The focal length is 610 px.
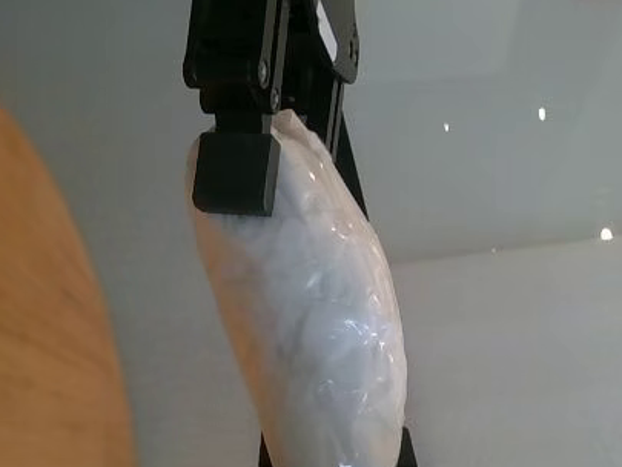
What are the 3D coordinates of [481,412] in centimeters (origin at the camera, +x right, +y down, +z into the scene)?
(17.9, 18.8, 62.8)

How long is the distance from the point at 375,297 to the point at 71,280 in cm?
40.0

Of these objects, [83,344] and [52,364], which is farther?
[83,344]

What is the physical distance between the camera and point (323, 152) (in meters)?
0.168

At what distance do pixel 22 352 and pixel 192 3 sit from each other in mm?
311

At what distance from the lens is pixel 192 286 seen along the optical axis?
779mm

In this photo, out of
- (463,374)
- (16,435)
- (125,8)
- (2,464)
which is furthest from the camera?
(125,8)

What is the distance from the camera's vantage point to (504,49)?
40.64 inches

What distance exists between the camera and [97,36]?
1.076 m

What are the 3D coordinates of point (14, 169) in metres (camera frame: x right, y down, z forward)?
(-0.201, -0.043, 0.408)

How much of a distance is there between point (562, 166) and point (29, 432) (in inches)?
30.07

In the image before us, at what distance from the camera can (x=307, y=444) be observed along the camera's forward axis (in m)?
0.140

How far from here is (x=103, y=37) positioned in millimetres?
1072

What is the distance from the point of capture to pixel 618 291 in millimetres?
709

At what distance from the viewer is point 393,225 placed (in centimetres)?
82.3

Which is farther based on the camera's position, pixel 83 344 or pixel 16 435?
pixel 83 344

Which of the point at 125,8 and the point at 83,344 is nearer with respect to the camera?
the point at 83,344

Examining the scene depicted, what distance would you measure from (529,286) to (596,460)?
209 millimetres

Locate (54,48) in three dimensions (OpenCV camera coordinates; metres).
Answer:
(-0.445, -0.320, 1.062)

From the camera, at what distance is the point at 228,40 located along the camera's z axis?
139mm

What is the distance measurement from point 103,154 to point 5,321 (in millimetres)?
596

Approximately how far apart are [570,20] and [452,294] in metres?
0.620

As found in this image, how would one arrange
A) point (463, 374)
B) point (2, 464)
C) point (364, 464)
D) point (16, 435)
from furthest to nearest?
1. point (463, 374)
2. point (16, 435)
3. point (2, 464)
4. point (364, 464)
